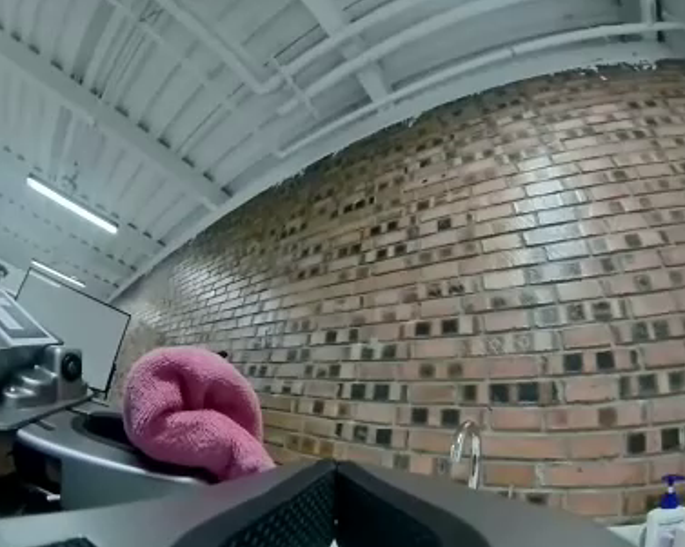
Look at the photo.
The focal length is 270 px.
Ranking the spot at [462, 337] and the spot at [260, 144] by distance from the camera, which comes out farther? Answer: The spot at [260, 144]
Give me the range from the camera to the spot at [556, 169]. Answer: Around 76.0 centimeters
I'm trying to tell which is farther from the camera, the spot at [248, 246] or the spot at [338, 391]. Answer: The spot at [248, 246]
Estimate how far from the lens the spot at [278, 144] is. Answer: Around 204.8 centimeters
